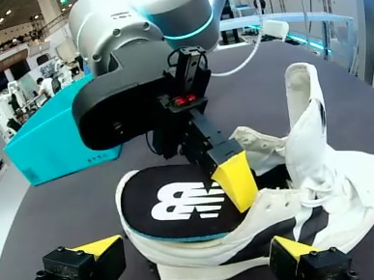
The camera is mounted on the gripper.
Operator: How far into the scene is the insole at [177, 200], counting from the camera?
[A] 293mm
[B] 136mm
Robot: B
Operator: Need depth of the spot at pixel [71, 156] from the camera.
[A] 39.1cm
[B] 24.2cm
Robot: A
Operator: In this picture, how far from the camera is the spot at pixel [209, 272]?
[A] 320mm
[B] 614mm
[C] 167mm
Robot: C
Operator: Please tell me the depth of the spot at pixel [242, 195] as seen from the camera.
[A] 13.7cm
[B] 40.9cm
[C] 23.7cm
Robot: A
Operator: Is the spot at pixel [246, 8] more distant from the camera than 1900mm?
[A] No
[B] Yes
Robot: B
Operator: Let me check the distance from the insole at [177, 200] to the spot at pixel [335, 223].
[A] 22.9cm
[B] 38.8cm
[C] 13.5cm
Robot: C
